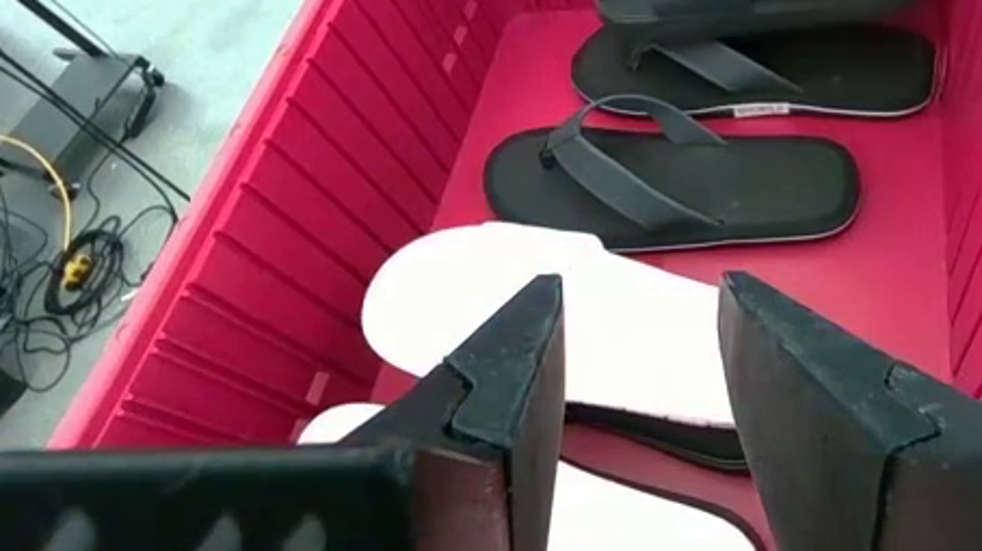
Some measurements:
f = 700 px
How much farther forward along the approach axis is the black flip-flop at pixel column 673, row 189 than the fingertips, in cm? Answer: Around 40.2 cm
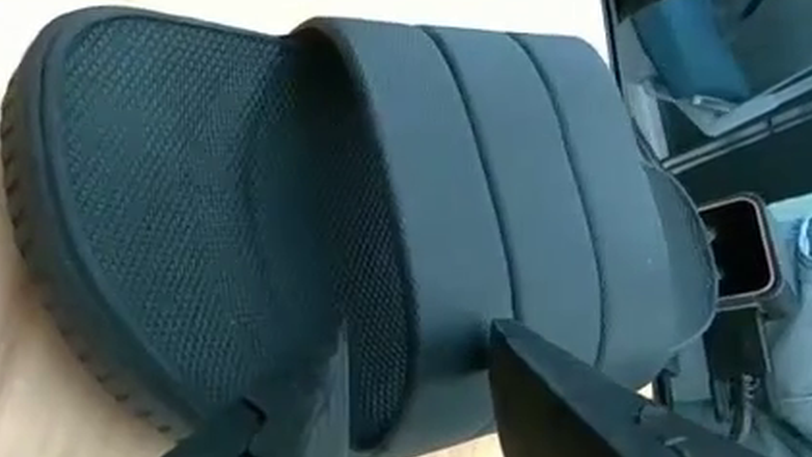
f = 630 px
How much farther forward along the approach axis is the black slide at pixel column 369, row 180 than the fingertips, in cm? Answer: Around 1.5 cm
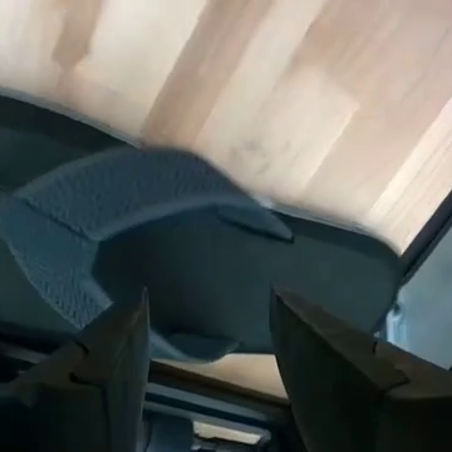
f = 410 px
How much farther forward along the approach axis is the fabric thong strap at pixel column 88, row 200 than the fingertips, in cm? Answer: Around 4.2 cm
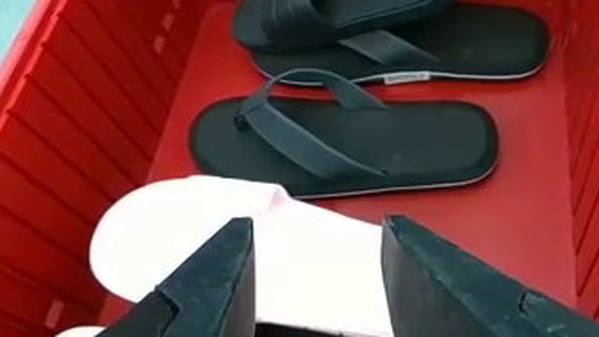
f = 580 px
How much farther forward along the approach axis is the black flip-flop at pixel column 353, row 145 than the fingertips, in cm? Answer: Around 40.1 cm
